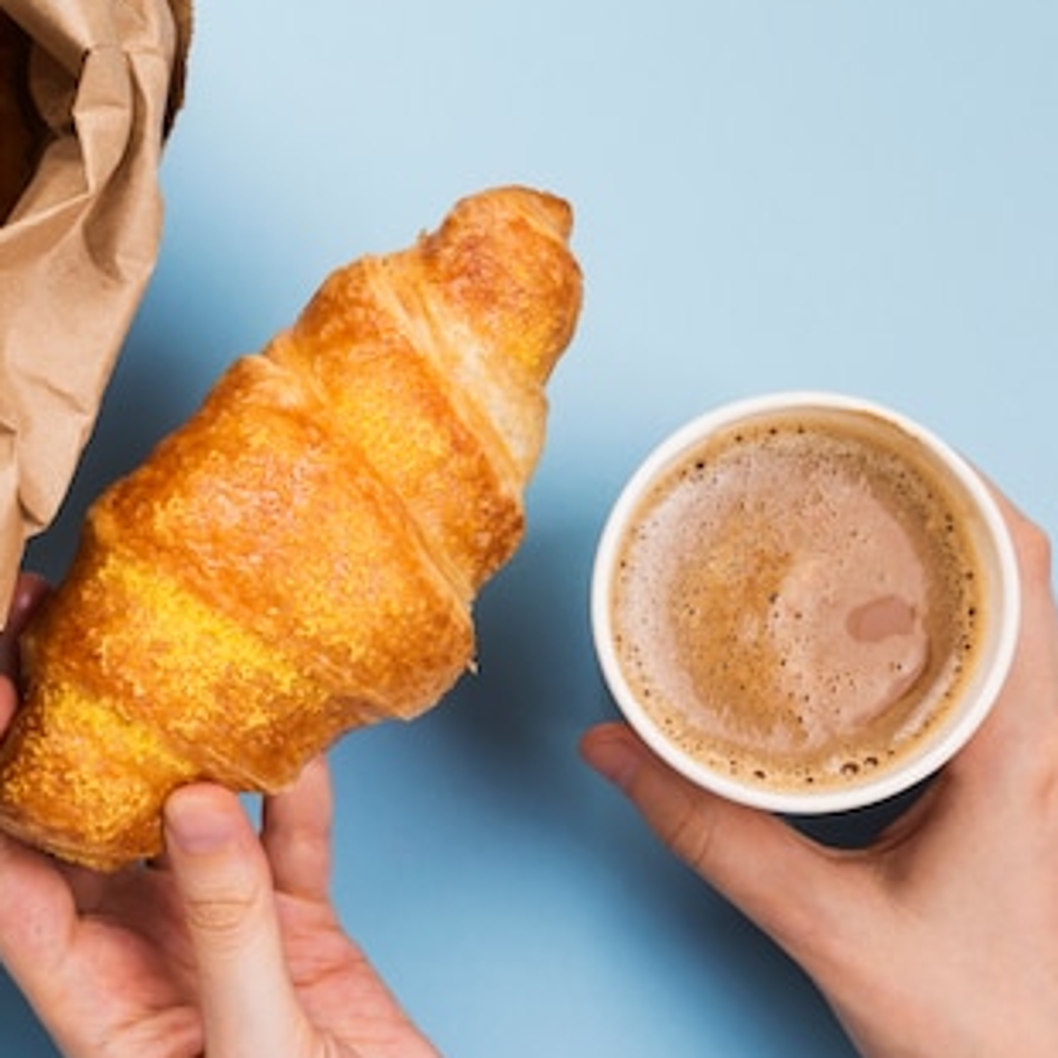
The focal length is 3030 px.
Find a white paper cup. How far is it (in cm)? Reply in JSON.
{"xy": [807, 602], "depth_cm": 61.4}
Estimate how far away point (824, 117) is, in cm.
70.7
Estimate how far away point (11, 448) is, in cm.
54.4
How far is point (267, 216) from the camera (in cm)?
68.3
